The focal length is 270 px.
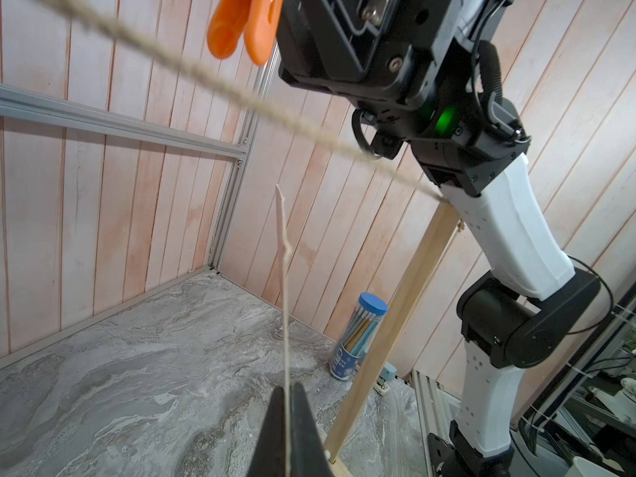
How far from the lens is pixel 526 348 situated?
348 millimetres

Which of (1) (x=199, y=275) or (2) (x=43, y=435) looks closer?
(2) (x=43, y=435)

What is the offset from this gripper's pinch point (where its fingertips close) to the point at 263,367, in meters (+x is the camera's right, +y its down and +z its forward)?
(-0.113, 0.221, 0.492)

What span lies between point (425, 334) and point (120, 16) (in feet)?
3.144

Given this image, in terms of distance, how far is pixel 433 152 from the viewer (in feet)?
0.869

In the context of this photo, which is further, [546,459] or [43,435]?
[546,459]

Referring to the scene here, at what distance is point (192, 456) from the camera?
377mm

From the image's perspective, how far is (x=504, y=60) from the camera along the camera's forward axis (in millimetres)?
669

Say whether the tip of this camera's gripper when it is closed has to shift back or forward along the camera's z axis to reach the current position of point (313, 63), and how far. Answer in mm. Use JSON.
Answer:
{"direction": "forward", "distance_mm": 55}

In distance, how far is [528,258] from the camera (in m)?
0.318

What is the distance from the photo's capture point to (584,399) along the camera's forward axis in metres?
1.069

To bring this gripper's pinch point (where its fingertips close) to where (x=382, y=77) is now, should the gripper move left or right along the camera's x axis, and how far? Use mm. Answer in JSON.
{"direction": "right", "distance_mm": 41}

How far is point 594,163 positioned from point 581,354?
418 millimetres

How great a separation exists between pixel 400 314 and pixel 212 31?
1.169ft

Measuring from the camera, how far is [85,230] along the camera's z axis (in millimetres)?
435

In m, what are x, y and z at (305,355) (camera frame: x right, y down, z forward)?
(-0.036, 0.284, 0.685)

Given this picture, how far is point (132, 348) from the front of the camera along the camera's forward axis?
19.16 inches

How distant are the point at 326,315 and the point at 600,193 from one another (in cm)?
72.0

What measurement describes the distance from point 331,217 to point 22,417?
0.729 m

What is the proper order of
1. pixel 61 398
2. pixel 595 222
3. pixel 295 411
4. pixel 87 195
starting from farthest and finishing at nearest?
pixel 595 222 → pixel 87 195 → pixel 61 398 → pixel 295 411

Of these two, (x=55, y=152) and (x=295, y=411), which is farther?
(x=55, y=152)

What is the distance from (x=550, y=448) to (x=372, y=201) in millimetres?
762

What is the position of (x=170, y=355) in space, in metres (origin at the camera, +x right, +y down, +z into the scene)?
(-0.302, 0.224, 0.510)

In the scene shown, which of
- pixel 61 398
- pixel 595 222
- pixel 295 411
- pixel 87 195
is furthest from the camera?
pixel 595 222

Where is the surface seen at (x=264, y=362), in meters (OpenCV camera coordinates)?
(-0.127, 0.268, 0.601)

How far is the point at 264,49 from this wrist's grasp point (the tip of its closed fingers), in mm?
118

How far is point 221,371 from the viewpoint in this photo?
53.1cm
